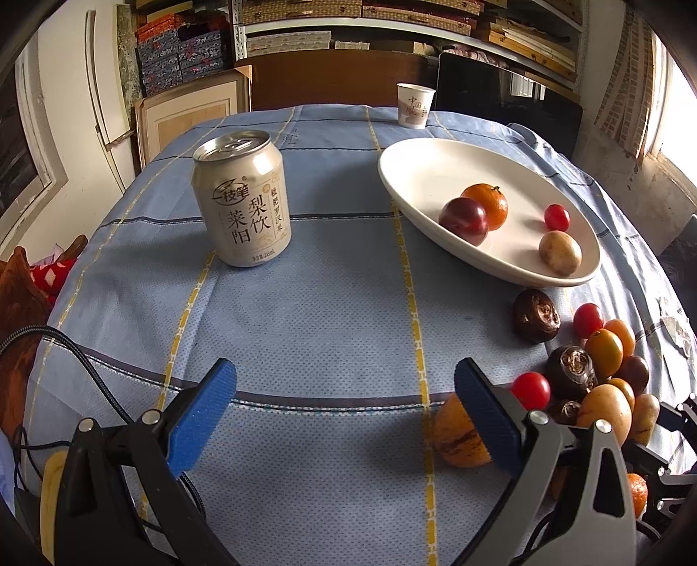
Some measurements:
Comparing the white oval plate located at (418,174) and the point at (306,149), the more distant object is the point at (306,149).
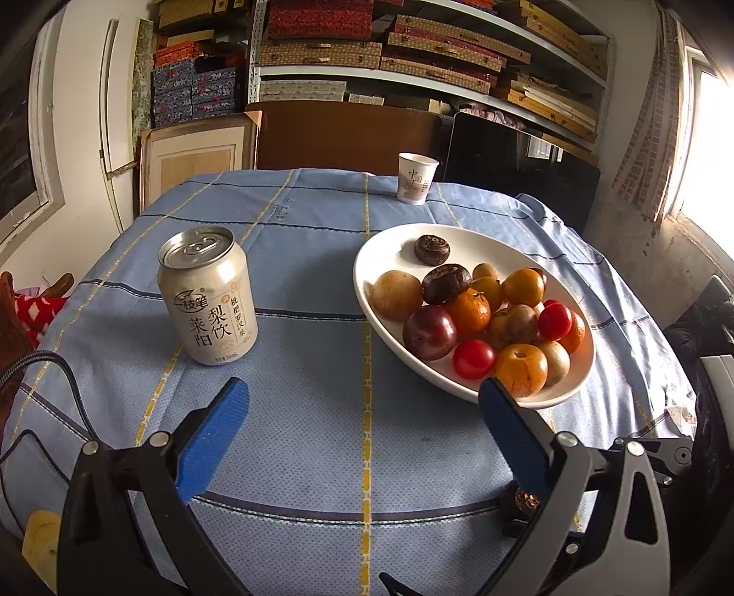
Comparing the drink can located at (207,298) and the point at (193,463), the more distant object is the drink can located at (207,298).
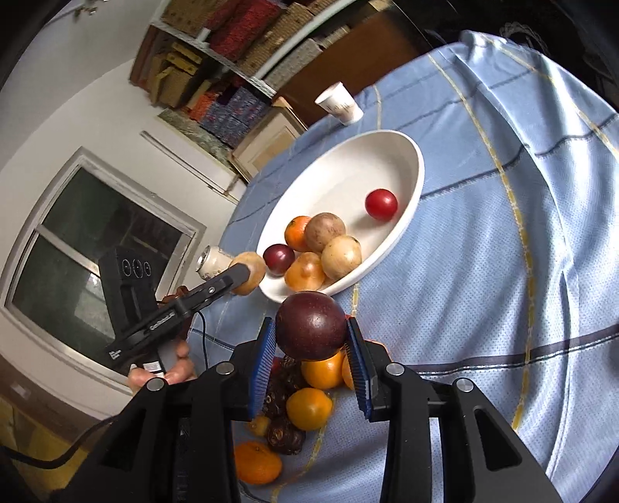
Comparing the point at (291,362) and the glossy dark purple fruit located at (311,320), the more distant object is the point at (291,362).
